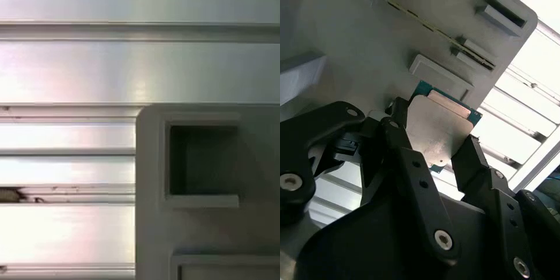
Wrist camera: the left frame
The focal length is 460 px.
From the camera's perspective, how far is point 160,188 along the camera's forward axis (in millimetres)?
182

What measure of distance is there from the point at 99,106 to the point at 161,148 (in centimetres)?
6.1

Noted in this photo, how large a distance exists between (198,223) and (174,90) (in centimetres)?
6.7

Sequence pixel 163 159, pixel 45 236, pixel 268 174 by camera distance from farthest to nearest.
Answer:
pixel 45 236
pixel 268 174
pixel 163 159

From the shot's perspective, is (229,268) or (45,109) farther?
(45,109)

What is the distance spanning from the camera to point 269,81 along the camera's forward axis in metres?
0.22

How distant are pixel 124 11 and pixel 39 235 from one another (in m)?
0.12

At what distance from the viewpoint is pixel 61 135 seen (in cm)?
23.7

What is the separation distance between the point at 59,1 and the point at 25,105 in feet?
0.17

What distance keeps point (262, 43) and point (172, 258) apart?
11.4 centimetres

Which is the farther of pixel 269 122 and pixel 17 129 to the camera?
pixel 17 129

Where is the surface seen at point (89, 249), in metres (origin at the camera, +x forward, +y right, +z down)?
(0.230, -0.025, 0.055)

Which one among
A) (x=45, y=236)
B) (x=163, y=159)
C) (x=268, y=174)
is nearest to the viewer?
(x=163, y=159)

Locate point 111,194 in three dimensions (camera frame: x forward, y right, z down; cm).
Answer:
(23.2, -1.4, 2.7)

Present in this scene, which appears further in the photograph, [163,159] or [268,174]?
[268,174]

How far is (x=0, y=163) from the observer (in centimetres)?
24.1

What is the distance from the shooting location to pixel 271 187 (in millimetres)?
214

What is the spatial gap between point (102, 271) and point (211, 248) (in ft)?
0.19

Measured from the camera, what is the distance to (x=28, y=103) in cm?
24.0

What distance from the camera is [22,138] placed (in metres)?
0.24

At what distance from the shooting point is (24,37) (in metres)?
0.24

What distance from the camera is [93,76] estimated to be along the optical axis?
0.24m

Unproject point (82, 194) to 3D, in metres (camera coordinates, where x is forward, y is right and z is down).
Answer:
(0.235, -0.028, 0.027)
